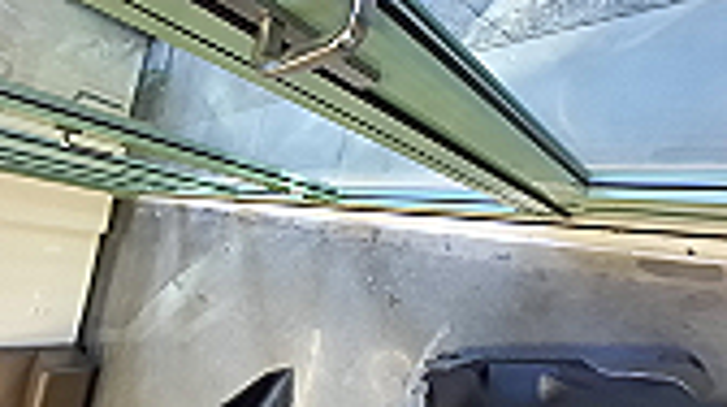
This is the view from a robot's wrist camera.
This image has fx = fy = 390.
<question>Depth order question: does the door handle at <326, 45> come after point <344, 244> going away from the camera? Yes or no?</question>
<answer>no</answer>
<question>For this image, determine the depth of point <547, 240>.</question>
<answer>~1152 mm</answer>
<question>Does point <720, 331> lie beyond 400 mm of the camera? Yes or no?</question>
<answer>yes</answer>
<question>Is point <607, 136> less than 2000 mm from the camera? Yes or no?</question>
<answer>yes</answer>
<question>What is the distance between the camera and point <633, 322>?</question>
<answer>~969 mm</answer>
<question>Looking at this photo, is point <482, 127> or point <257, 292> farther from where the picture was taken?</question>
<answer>point <257, 292></answer>
